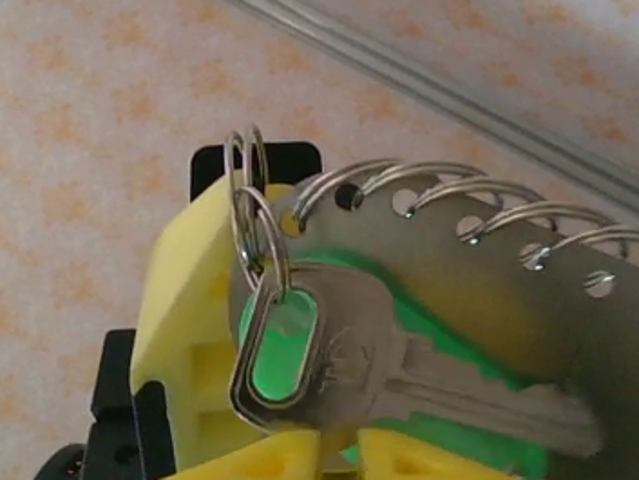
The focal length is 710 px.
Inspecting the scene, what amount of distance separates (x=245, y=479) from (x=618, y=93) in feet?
2.23

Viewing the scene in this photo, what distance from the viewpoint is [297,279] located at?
4.71 inches

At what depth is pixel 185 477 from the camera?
0.257ft

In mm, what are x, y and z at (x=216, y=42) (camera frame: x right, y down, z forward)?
(-125, -240, 851)

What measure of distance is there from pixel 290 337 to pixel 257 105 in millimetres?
739

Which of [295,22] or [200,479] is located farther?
[295,22]

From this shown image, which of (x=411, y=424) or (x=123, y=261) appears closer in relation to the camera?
(x=411, y=424)

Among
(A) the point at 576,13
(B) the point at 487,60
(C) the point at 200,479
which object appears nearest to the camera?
(C) the point at 200,479

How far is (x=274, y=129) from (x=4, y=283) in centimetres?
34.6

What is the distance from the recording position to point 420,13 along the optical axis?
723 millimetres

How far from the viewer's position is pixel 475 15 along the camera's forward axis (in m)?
0.67

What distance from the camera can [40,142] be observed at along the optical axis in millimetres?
827

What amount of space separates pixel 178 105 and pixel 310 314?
2.476 feet

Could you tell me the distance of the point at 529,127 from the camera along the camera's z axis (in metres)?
0.80

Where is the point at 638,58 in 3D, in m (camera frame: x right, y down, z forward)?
(0.281, -0.160, 0.605)

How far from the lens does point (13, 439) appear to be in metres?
0.76

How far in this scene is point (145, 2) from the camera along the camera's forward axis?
860 millimetres

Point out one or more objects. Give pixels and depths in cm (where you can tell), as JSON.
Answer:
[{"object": "silvery key", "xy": [426, 366]}, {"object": "split ring", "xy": [247, 209]}, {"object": "frame rail", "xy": [469, 105], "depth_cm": 81.3}]
